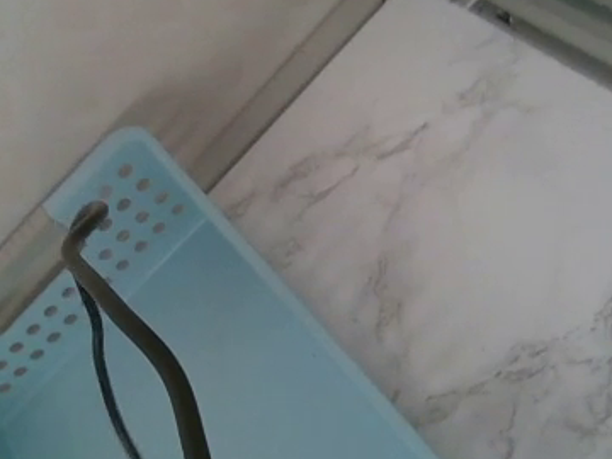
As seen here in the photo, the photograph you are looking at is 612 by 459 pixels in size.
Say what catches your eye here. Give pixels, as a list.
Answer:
- black cable (158, 368)

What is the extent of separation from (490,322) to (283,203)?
12.5 cm

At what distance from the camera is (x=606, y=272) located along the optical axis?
11.57 inches

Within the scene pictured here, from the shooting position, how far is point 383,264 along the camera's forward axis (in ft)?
1.091

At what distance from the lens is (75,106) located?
33.7 centimetres

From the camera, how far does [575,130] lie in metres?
0.321

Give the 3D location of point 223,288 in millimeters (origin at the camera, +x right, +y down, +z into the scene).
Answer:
(-45, 32, 358)

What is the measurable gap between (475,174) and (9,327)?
0.249 m

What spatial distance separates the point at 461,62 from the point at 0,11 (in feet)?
0.734

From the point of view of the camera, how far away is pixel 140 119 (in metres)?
0.370

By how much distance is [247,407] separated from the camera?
32.9cm

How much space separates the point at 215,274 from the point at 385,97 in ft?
0.429

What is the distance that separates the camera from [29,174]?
0.343m

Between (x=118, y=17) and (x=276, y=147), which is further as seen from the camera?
(x=276, y=147)

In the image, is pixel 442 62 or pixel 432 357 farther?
pixel 442 62

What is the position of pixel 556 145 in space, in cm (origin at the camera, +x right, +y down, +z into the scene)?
(11.2, -3.8, 32.1)

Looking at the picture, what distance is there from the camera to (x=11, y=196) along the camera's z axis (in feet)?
1.126

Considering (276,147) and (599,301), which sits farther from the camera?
(276,147)
